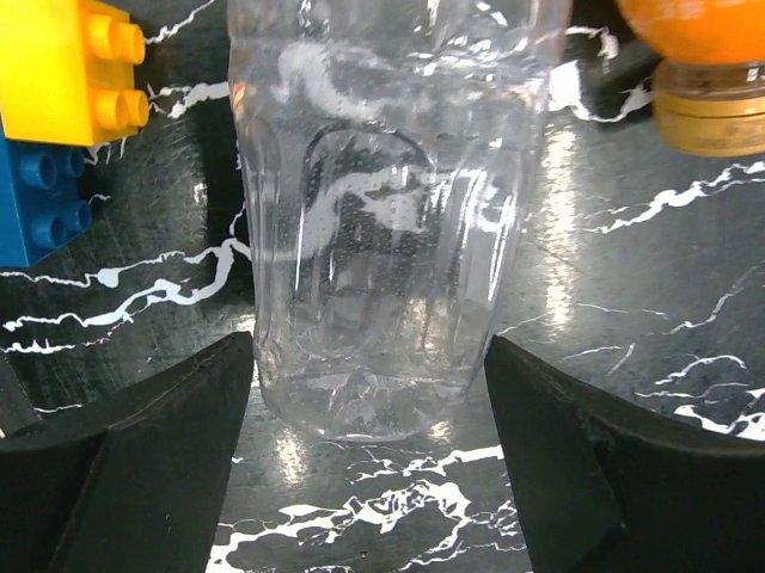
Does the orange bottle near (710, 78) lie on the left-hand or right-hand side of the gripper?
right
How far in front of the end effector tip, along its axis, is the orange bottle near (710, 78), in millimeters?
38
